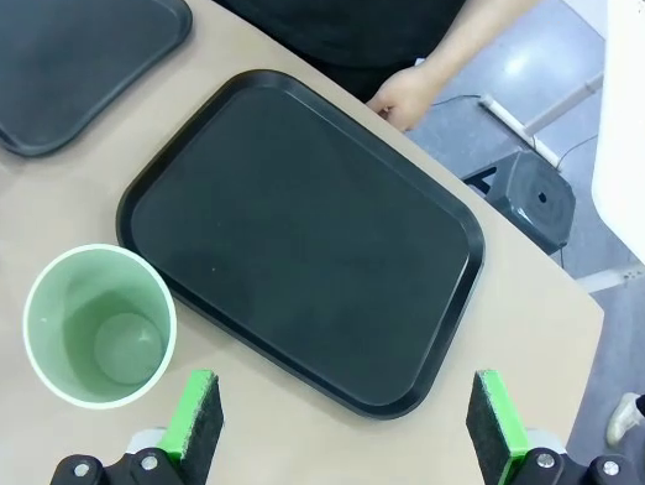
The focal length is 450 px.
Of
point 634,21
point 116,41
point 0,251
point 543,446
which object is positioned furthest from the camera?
point 634,21

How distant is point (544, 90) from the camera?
78.82 inches

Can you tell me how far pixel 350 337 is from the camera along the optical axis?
0.419 m

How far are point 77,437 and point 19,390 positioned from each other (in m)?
0.067

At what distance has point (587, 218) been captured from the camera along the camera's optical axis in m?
1.852

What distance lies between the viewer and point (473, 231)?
494 millimetres

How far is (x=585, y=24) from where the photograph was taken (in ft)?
8.084

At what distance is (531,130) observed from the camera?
1789mm

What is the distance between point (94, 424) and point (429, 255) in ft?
1.226

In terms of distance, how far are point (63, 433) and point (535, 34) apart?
8.879 feet

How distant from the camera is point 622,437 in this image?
1.522 meters

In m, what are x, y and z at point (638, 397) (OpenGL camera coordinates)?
(1.417, -0.684, -1.568)

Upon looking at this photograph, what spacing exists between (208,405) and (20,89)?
0.452 metres

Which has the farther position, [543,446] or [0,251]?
[0,251]

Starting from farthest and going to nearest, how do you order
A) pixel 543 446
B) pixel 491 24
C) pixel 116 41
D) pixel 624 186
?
1. pixel 624 186
2. pixel 491 24
3. pixel 116 41
4. pixel 543 446

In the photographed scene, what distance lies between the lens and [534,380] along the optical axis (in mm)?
475

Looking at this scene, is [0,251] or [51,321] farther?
[0,251]

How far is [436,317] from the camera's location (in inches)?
17.89

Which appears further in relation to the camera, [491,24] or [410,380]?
[491,24]

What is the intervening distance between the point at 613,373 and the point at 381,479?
1796 millimetres

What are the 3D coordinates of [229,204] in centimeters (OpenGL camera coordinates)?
(-8.9, 3.6, -42.2)

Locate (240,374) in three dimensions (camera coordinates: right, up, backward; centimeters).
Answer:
(-7.4, -11.6, -38.1)

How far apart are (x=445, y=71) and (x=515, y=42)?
1.952 metres
